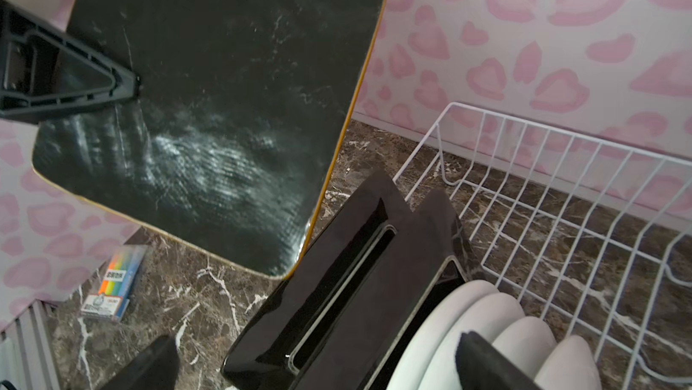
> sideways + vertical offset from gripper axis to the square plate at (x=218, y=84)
Shift 6.1 cm left and 5.9 cm up.
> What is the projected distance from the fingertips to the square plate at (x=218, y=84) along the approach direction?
Roughly 13.4 cm.
